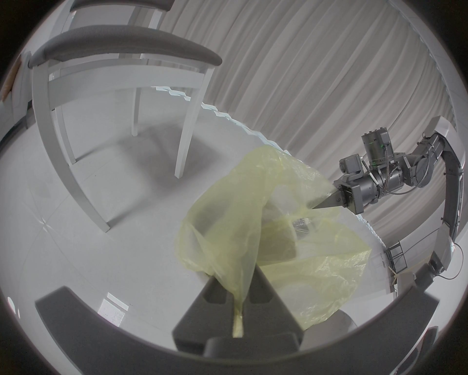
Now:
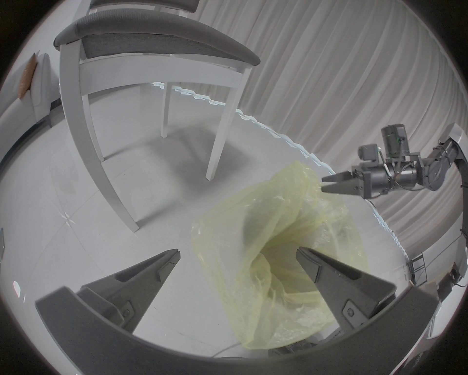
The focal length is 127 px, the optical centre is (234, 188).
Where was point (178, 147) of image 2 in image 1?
[148, 145]
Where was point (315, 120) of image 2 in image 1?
[289, 117]
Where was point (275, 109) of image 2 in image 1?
[249, 106]
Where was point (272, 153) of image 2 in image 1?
[244, 150]
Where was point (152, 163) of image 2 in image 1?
[122, 162]
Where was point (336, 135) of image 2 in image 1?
[309, 131]
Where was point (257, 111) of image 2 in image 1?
[231, 108]
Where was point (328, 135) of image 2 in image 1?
[301, 131]
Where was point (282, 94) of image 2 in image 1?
[256, 91]
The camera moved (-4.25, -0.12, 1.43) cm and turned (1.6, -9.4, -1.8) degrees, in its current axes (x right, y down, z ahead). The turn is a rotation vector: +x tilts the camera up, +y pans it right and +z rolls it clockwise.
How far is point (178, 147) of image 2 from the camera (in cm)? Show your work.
Same point in image 1: (148, 145)
Lens distortion: too large to triangulate
Depth by eye ≈ 59.0 cm
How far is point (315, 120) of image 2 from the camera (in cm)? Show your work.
Same point in image 1: (289, 117)
Lens distortion: too large to triangulate
Depth by eye ≈ 98.3 cm
